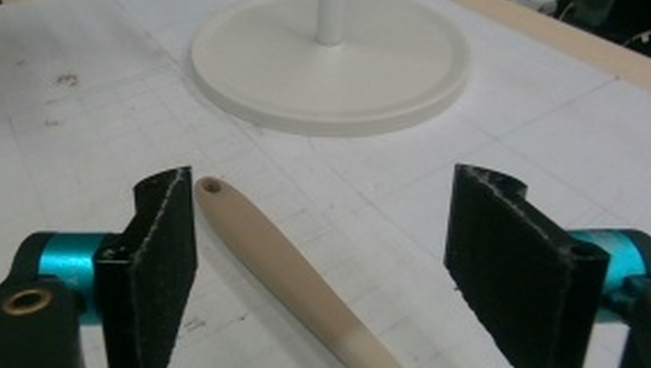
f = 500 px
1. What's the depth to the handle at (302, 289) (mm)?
211 millimeters from the camera.
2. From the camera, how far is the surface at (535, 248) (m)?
About 0.077 meters.
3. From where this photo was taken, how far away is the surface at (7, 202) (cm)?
I'd say 25.5 centimeters.
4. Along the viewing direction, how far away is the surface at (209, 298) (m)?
Estimated at 0.218 meters.
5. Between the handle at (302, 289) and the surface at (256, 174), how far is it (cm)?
Somewhere around 9.0 centimeters.
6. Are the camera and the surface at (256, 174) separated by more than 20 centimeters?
yes
